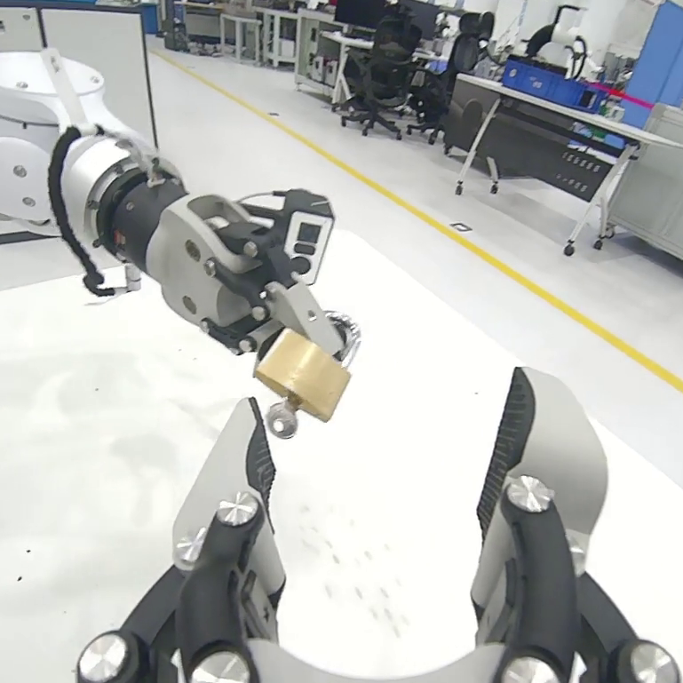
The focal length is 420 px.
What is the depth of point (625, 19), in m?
5.298
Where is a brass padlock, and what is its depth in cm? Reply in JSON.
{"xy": [297, 369], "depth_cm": 21.0}
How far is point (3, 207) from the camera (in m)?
0.252
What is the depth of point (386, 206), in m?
2.978
